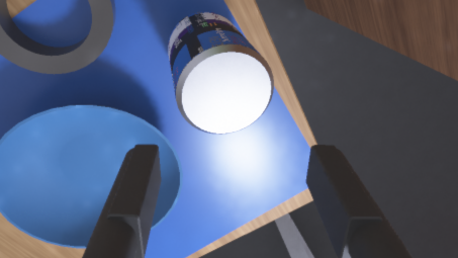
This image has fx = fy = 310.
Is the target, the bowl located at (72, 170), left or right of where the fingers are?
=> left
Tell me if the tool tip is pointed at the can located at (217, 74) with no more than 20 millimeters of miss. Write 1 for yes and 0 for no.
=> 1
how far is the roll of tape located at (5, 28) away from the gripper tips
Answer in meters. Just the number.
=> 0.240
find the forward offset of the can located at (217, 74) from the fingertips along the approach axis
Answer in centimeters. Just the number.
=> 9.2
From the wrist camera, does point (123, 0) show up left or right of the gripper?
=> left
